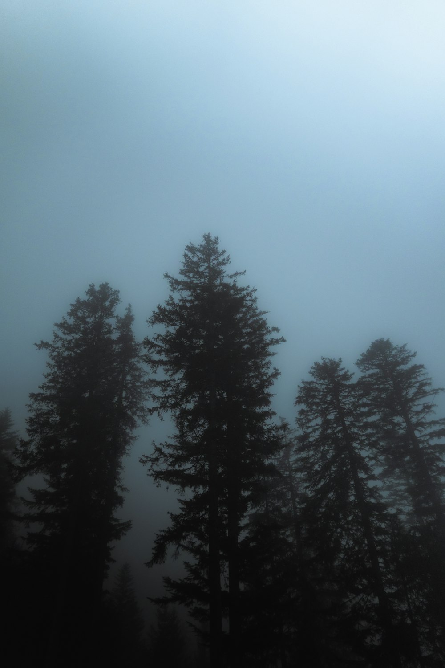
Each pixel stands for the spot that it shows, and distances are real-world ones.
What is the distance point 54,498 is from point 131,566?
2294 inches

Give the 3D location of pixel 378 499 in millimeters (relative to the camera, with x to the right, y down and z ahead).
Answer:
(6837, 7267, 14484)

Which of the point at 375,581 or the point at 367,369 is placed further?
the point at 367,369

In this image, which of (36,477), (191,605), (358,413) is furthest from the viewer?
(36,477)

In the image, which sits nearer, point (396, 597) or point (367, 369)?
point (396, 597)

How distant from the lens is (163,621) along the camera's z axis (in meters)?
32.8

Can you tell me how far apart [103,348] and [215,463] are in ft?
31.8

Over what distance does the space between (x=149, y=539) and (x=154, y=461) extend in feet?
217

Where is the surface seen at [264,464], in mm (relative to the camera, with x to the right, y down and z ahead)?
(1470, 4598, 11641)

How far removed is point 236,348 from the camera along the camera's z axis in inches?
527

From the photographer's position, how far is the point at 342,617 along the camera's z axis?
1303 cm

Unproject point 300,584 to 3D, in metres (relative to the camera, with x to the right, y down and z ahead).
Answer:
(3.71, 11.91, 15.66)

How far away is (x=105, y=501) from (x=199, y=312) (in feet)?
32.0

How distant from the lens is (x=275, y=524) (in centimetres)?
1123

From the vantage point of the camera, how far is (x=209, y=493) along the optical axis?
10.6 meters

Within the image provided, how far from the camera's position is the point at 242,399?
12.7 metres

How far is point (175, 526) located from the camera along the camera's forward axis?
10469 mm

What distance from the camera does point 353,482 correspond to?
14.7 metres

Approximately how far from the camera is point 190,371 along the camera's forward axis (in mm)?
12586

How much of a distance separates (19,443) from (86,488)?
12.3 ft

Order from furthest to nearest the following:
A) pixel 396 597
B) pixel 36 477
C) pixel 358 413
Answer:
pixel 36 477 > pixel 358 413 > pixel 396 597

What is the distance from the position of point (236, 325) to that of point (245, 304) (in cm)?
100

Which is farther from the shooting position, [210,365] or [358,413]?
[358,413]
